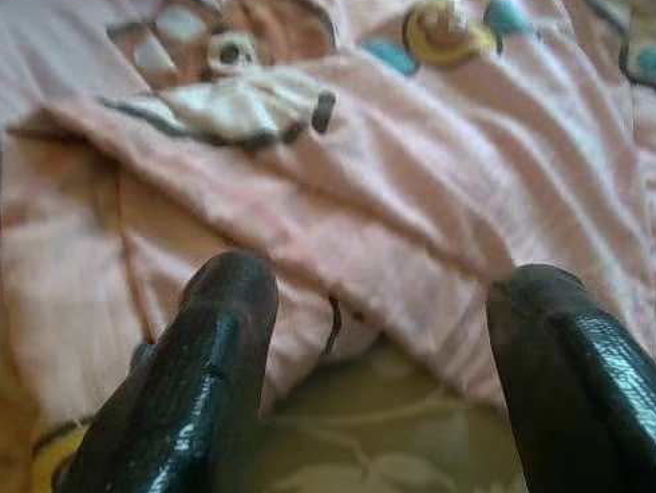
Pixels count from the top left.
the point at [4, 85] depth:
30cm
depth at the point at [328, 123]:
30cm
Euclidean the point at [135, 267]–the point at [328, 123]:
13cm
